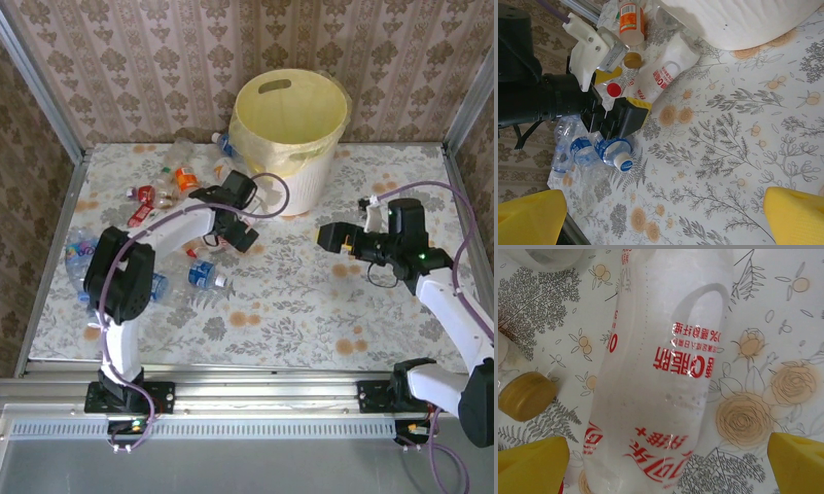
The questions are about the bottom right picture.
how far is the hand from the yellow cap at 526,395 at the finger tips approx 0.125 meters
